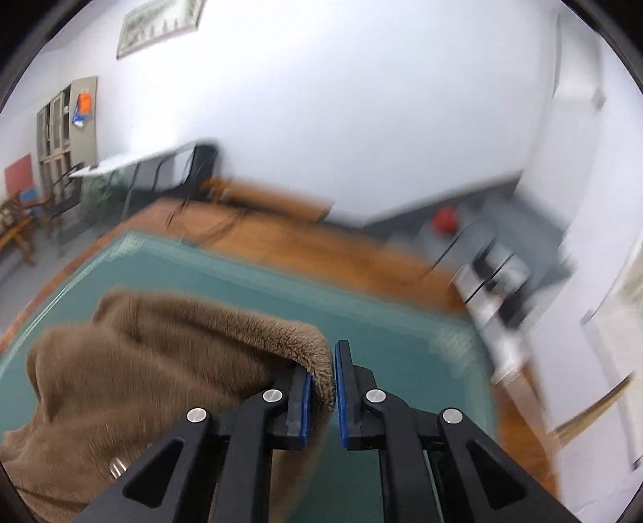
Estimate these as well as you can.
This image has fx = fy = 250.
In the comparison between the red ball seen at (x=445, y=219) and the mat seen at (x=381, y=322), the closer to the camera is the mat.
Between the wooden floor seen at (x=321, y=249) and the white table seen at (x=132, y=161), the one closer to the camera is the wooden floor.
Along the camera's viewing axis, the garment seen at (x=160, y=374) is 4.0 inches out.
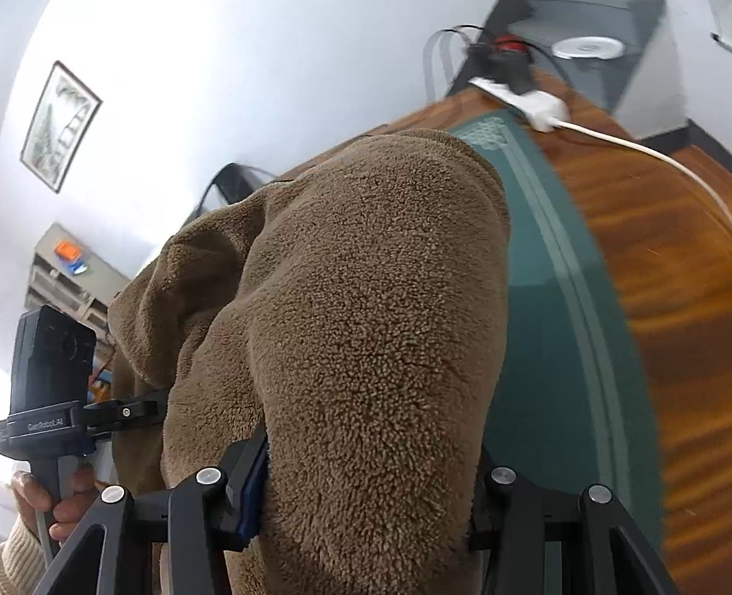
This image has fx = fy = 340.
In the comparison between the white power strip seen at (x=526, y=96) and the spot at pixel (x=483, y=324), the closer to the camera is the spot at pixel (x=483, y=324).
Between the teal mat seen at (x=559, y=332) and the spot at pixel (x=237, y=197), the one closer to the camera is the teal mat seen at (x=559, y=332).
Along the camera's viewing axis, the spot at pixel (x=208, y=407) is 4.3 inches out.
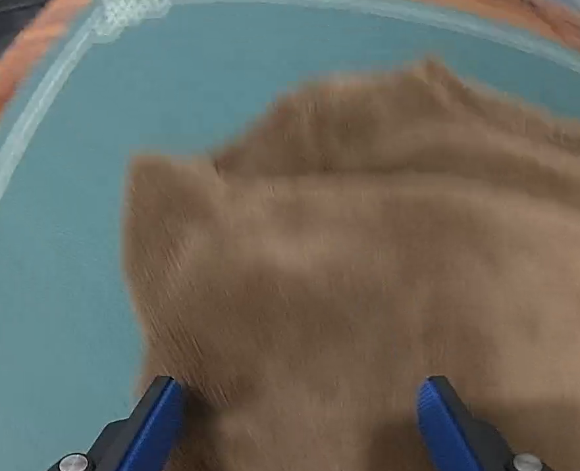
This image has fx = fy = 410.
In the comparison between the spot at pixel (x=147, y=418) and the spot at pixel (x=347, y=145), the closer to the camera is the spot at pixel (x=147, y=418).
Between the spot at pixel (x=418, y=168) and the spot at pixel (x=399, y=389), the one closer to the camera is the spot at pixel (x=399, y=389).
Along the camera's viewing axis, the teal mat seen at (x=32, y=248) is 8.6 inches out.
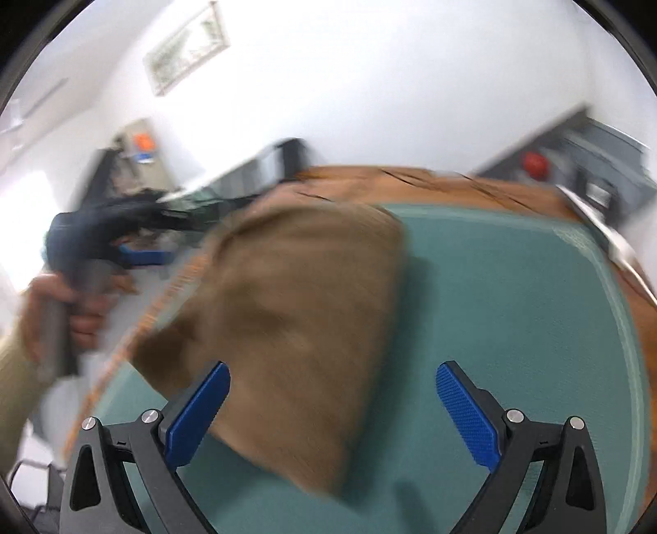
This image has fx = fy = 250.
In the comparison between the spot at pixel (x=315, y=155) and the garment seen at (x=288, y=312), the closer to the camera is the garment seen at (x=288, y=312).
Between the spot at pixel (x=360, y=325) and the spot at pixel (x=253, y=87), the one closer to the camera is the spot at pixel (x=360, y=325).
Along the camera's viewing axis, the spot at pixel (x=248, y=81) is 59.7 inches out.
